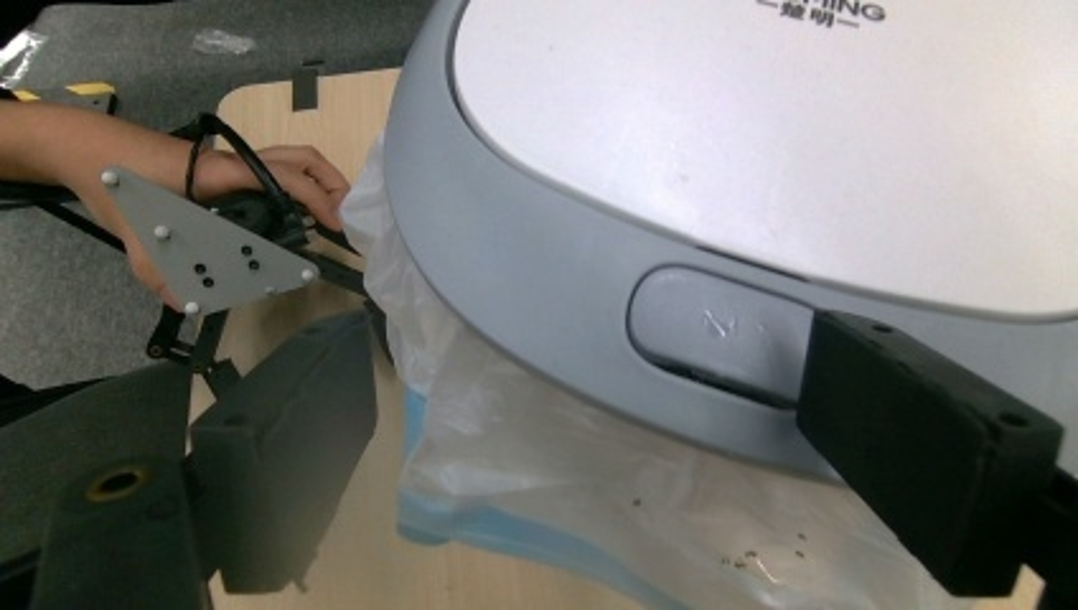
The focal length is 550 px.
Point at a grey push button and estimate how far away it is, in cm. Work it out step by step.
Pixel: (725, 334)
Edges: (704, 380), (736, 283)
Apparent size = √((736 − 704)² + (380 − 283)²) = 102 px
True size ≈ 2.0 cm
Distance = focal length × true size / apparent size = 550 × 2.0 / 102 = 10.8 cm
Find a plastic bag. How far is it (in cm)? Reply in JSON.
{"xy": [560, 458], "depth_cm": 14.1}
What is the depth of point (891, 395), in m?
0.07
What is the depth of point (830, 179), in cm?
12.0
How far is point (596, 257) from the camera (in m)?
0.11
